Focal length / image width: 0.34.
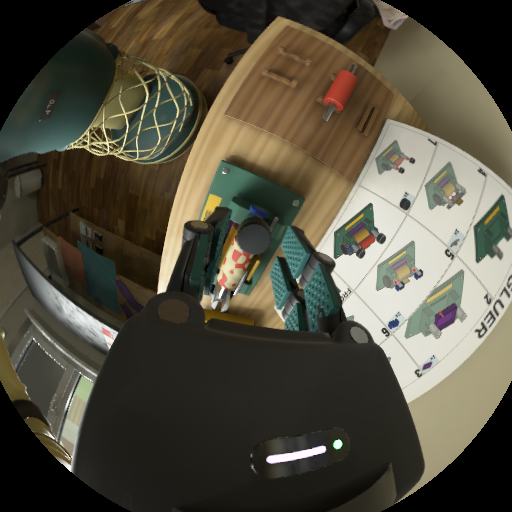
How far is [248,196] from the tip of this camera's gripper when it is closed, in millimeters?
125

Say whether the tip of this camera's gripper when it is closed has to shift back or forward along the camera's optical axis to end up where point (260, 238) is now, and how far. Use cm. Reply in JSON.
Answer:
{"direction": "forward", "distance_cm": 2.3}

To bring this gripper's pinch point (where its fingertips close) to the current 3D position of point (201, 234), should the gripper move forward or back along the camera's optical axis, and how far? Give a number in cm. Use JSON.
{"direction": "back", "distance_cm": 5.2}

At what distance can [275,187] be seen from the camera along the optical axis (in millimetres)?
220

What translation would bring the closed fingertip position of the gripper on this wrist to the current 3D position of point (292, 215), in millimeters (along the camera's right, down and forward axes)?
(55, -57, 111)

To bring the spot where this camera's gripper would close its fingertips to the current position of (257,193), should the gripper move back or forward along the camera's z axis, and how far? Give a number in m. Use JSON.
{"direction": "forward", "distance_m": 0.094}

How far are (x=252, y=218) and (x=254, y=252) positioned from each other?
0.03 meters

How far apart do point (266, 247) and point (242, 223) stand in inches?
1.23

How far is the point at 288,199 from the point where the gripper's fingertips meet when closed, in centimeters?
13.5

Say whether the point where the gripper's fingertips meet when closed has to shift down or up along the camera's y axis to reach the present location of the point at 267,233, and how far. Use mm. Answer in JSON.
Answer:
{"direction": "up", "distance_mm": 18}

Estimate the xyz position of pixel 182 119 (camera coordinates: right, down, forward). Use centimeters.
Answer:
(-34.7, -64.5, 57.7)

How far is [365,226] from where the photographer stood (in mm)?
209

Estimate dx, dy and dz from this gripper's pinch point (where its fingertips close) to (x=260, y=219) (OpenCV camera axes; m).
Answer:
(0.007, -0.032, 0.027)

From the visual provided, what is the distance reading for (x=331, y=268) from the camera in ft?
0.29

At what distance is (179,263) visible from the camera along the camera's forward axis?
0.06m

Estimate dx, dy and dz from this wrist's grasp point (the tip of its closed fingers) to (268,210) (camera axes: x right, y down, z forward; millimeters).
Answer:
(20, -63, 107)

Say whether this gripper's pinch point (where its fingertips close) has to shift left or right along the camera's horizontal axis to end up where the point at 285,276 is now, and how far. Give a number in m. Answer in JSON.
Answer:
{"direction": "right", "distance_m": 0.024}

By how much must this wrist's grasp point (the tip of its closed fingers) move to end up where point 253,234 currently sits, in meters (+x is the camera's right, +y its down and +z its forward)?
(0.000, -0.018, 0.020)

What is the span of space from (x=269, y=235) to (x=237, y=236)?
0.03m

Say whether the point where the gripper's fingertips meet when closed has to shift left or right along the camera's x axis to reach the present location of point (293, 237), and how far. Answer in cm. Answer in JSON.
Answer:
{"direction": "right", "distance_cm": 2.9}
